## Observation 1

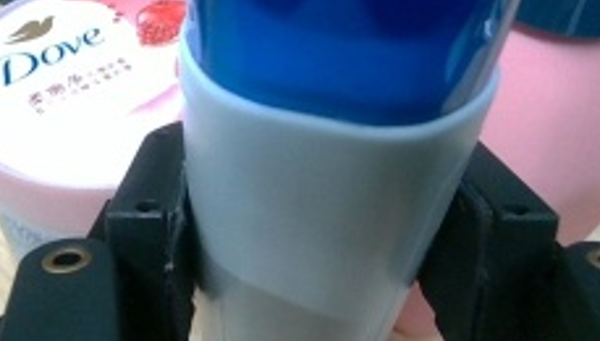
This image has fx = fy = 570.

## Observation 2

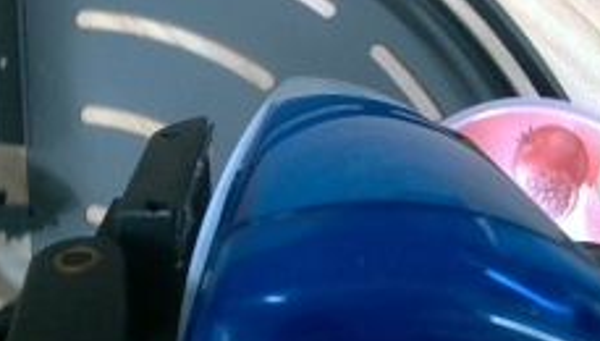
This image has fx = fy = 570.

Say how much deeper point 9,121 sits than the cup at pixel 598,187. 3.4 centimetres
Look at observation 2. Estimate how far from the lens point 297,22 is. 23.6 centimetres
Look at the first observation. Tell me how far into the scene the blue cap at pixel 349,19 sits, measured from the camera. 5.3 centimetres
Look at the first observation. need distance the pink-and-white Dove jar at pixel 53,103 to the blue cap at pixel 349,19 12.1 centimetres
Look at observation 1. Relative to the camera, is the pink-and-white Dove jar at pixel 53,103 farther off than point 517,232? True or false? true
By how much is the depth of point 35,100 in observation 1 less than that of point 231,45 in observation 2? 8.4 centimetres
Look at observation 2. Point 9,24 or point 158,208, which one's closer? point 158,208
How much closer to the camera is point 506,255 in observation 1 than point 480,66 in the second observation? 15.9 centimetres
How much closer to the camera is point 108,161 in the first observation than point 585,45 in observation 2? 11.0 centimetres
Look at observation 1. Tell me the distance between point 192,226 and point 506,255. 4.2 centimetres
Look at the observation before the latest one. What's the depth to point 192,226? 8.1 centimetres
